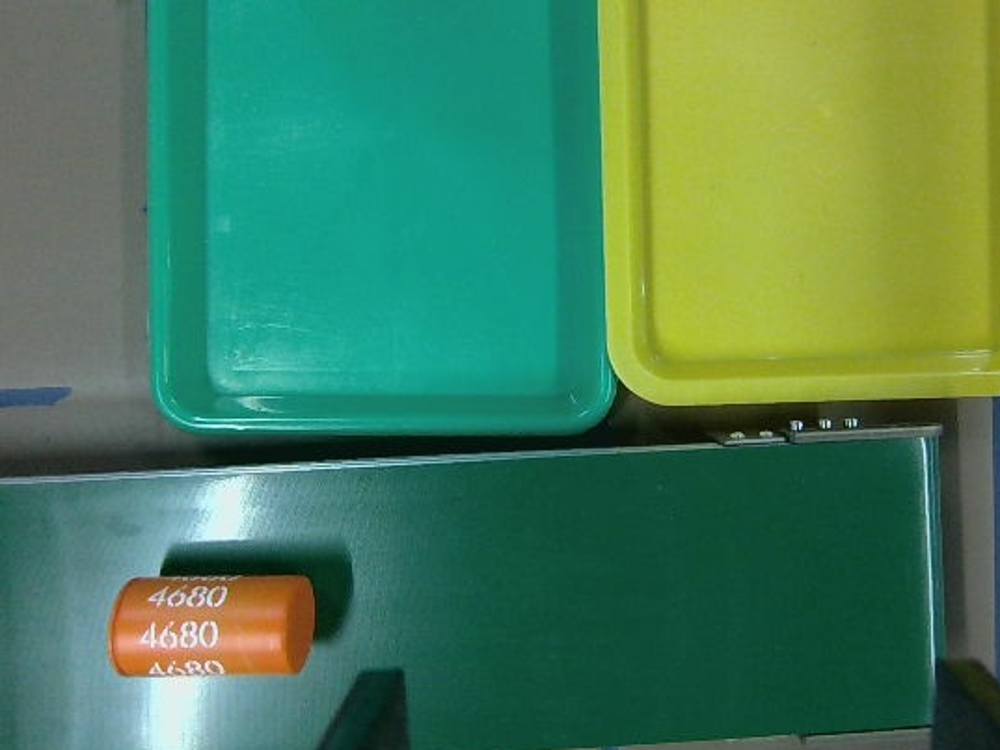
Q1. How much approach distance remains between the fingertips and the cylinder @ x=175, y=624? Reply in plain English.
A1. 0.241m forward.

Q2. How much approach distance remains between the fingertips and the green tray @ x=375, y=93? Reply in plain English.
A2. 0.350m forward.

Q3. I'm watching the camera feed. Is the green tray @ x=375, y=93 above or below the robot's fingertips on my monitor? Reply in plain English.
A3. The green tray @ x=375, y=93 appears above the robot's fingertips in the photo.

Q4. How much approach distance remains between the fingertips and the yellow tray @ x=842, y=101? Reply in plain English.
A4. 0.361m forward.

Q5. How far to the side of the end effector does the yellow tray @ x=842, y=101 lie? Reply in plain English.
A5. It's 0.129m to the right.

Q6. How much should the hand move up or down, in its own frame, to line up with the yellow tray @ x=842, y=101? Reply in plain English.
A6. The gripper's vertical error to the yellow tray @ x=842, y=101, expressed in its own frame, is 0.184m up.

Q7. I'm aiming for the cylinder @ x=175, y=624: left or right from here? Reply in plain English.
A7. I'd say left.

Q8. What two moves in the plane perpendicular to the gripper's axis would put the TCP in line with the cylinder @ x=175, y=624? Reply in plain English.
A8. The alignment correction needed for the cylinder @ x=175, y=624 in gripper coordinates is 0.213m to the left and 0.083m down.

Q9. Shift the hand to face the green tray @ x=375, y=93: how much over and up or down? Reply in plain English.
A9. 0.141m to the left and 0.186m up to line up with the green tray @ x=375, y=93.

